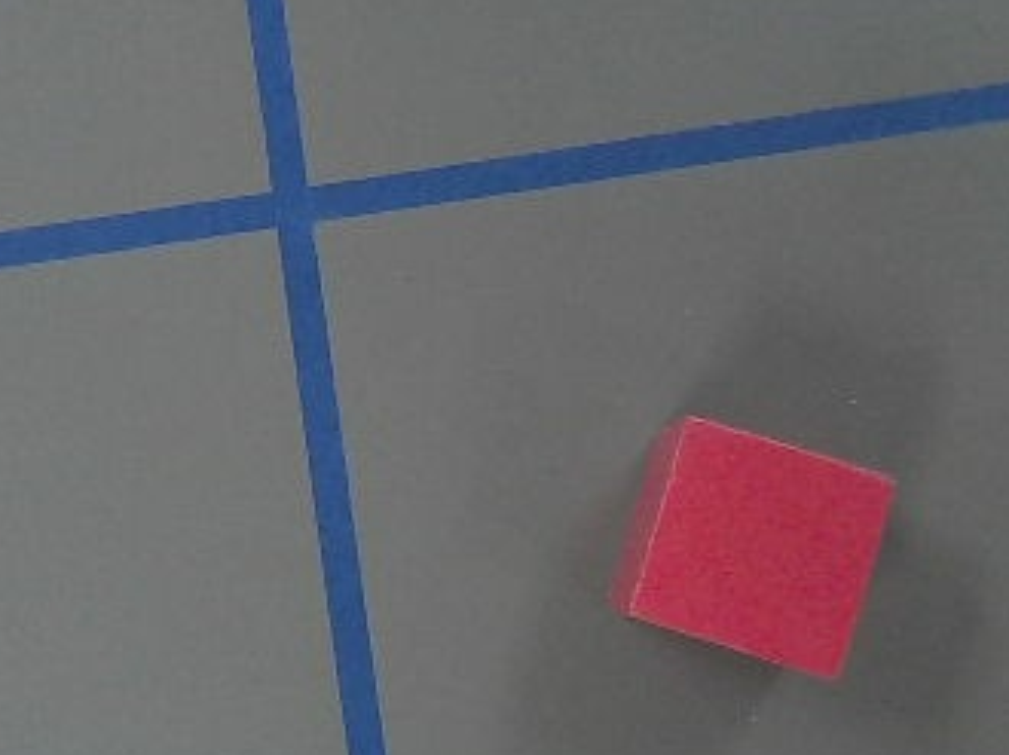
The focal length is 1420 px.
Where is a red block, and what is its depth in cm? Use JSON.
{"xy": [753, 536], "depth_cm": 33.3}
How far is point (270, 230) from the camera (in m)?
0.392
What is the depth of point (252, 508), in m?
0.389
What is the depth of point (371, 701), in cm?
38.5
